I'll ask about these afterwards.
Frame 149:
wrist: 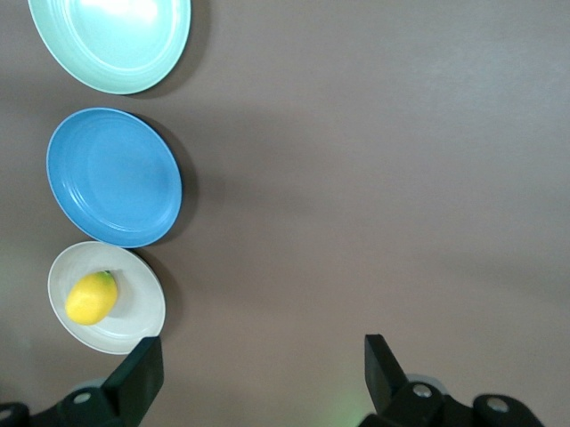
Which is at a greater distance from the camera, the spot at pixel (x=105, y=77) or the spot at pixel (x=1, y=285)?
The spot at pixel (x=1, y=285)
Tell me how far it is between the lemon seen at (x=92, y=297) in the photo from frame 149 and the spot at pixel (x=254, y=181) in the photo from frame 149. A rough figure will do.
292 millimetres
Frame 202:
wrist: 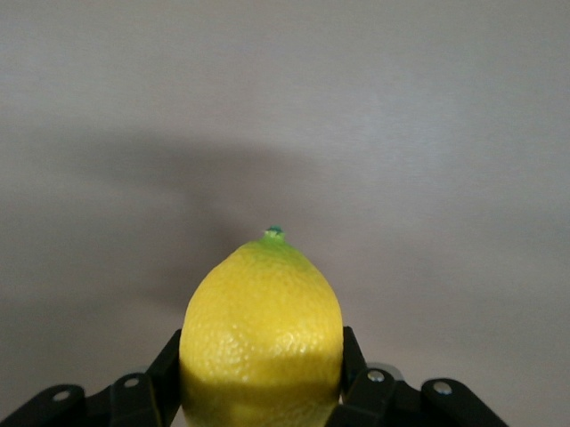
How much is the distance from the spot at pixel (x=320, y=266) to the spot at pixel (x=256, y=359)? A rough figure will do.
161 millimetres
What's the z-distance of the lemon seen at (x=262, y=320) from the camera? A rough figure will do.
111 millimetres
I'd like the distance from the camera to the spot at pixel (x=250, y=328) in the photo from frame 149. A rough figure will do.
543 millimetres
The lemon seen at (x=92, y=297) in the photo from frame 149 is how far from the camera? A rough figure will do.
497 millimetres
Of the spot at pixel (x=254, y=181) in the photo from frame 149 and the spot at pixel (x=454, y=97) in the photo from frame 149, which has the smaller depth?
The spot at pixel (x=454, y=97) in the photo from frame 149
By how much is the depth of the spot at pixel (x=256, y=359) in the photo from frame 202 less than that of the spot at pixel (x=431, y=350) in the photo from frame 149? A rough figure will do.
401 millimetres
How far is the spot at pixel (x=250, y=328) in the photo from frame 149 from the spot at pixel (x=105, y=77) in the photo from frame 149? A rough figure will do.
410 millimetres
